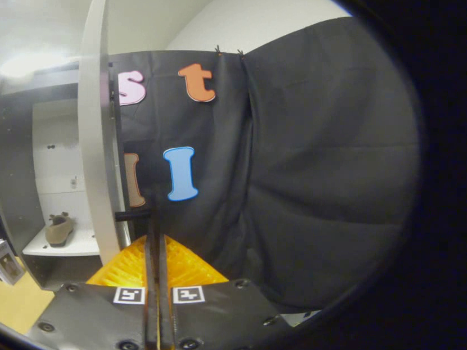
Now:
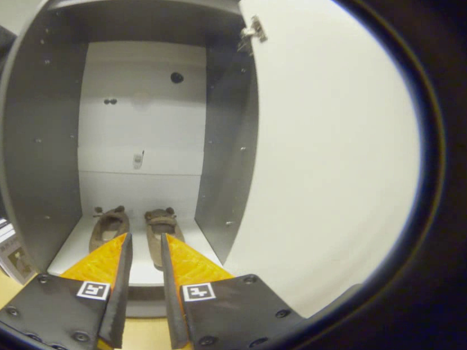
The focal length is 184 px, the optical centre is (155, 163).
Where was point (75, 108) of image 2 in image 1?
[30, 153]
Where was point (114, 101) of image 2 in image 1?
[53, 146]
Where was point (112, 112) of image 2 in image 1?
[53, 153]
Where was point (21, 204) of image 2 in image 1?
[8, 209]
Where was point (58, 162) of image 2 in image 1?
[24, 188]
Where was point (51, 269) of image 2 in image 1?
[26, 250]
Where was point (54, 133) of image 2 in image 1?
[20, 171]
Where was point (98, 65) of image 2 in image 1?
[40, 121]
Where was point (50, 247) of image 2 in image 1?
[25, 238]
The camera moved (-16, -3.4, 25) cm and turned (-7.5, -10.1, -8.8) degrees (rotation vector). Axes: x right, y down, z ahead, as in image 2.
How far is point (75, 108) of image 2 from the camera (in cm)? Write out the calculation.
In image 1: (30, 153)
Lens distortion: too large to triangulate
Estimated depth ≈ 40.9 cm
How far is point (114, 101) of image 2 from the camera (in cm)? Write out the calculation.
In image 1: (53, 146)
Lens distortion: too large to triangulate
Estimated depth ≈ 45.4 cm
